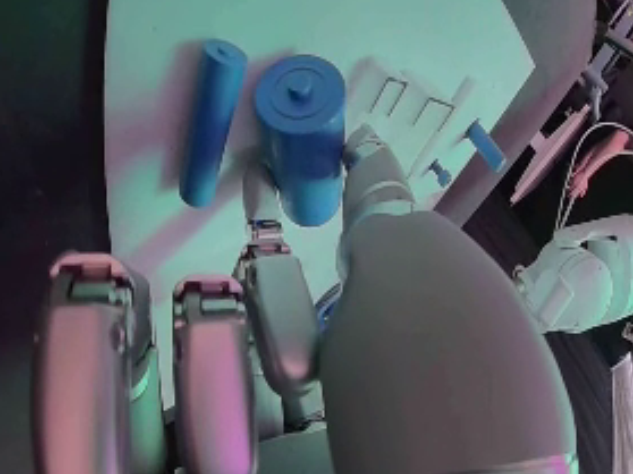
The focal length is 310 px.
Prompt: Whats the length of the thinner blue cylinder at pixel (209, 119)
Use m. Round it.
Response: approx. 0.05 m

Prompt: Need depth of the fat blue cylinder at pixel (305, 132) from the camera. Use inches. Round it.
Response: approx. 4 in

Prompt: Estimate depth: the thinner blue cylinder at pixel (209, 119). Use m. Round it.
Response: approx. 0.09 m

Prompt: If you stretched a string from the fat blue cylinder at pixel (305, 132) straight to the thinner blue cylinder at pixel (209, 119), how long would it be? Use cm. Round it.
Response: approx. 3 cm

